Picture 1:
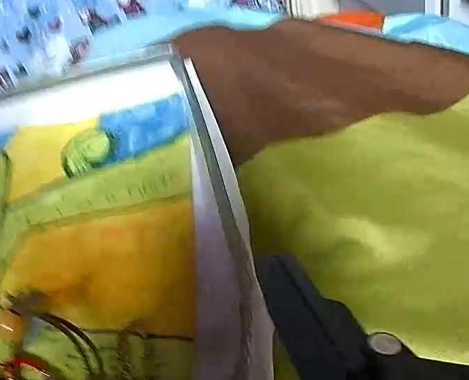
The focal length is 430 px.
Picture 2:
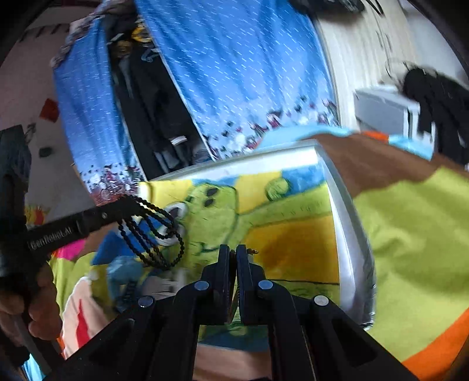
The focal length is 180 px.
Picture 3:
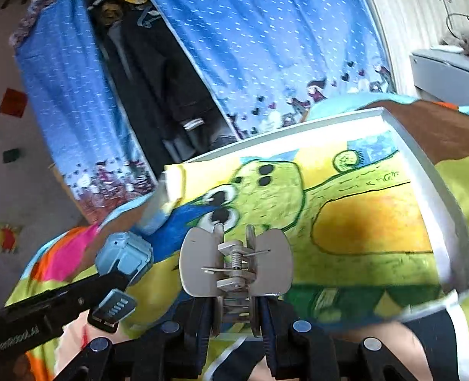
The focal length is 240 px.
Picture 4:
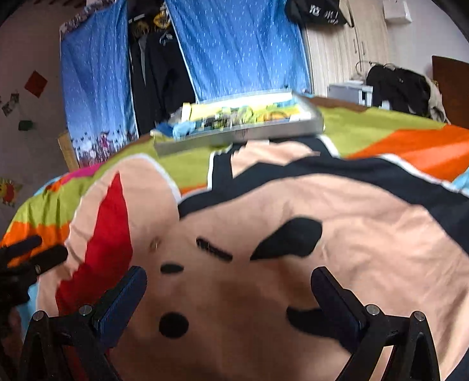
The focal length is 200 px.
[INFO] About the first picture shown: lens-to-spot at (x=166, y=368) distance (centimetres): 17.7
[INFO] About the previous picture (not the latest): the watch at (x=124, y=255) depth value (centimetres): 16.6
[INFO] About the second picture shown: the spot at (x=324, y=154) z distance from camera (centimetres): 21.6
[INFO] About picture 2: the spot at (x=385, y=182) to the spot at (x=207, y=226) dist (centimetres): 26.6
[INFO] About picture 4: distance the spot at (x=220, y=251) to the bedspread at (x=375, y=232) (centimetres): 19.8
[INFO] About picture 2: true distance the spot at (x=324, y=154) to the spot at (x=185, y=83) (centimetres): 69.3
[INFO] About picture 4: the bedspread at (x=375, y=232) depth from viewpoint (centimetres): 18.3
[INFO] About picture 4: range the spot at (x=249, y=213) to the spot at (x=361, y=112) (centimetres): 46.5
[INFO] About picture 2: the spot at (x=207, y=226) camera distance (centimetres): 24.4
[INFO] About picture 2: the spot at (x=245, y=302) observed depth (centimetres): 6.8
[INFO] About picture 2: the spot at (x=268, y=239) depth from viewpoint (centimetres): 19.8
